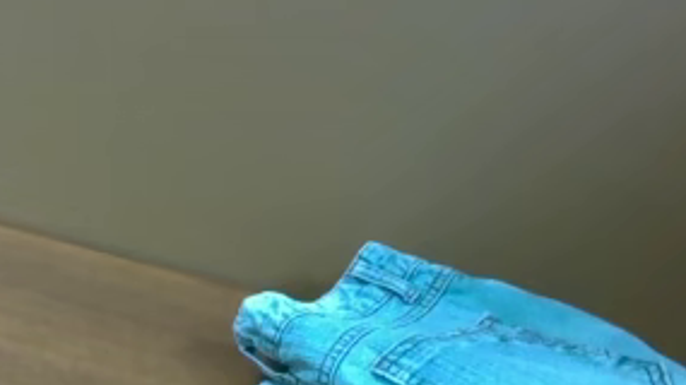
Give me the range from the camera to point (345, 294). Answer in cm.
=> 54.1
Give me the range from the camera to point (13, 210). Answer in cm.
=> 58.6
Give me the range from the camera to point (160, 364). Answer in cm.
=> 47.9
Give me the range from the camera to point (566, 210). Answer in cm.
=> 62.7
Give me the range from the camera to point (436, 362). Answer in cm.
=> 42.1
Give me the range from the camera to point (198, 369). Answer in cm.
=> 48.9
